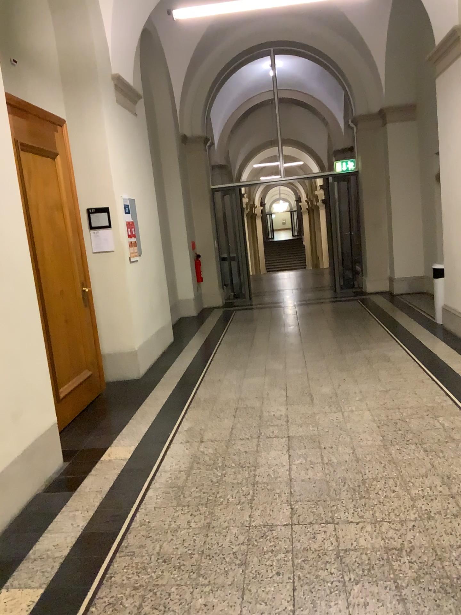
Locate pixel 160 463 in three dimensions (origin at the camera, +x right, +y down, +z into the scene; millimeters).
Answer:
(-428, 1017, 3193)

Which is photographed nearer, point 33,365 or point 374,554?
point 374,554

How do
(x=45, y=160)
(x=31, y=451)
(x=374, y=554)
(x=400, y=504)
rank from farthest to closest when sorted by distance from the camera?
(x=45, y=160) > (x=31, y=451) > (x=400, y=504) > (x=374, y=554)

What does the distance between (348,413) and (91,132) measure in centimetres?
355

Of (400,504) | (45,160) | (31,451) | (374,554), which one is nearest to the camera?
(374,554)

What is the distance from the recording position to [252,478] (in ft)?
9.53

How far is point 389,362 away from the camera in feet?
15.7

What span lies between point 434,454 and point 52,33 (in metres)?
4.62

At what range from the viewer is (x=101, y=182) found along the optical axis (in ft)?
16.2

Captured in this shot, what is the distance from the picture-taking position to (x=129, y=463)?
3236 millimetres

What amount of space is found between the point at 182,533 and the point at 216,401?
1828 millimetres

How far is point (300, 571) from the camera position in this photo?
2102mm

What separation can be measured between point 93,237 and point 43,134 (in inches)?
45.1

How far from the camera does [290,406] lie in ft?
13.0

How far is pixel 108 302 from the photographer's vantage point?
498cm

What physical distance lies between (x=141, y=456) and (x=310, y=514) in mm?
1276

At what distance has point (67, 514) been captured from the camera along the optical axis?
8.85 feet

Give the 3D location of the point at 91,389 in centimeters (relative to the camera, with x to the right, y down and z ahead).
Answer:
(-121, 78, 449)

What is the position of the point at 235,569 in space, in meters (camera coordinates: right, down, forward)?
(0.02, 1.13, 2.16)

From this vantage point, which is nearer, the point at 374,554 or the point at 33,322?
the point at 374,554

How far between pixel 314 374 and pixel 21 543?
9.44 feet

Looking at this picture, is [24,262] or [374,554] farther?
[24,262]

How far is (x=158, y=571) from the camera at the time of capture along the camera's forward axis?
218cm
